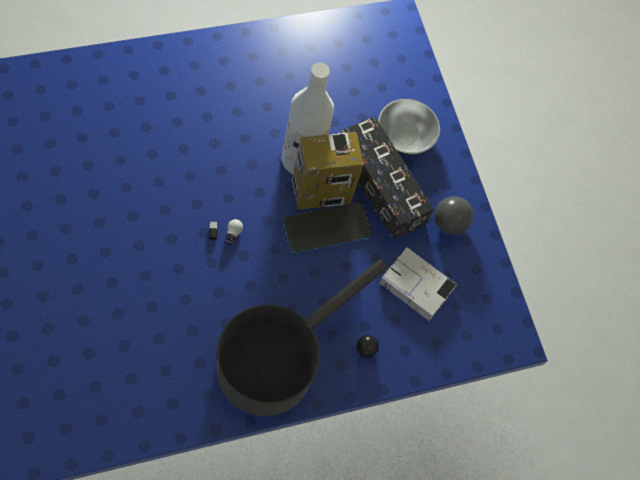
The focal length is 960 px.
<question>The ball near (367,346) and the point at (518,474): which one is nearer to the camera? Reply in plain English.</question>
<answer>The ball near (367,346), by the look of it.</answer>
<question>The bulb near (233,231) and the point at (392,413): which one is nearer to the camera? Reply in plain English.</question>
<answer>The bulb near (233,231), by the look of it.</answer>
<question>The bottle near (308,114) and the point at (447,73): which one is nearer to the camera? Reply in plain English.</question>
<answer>The bottle near (308,114), by the look of it.</answer>
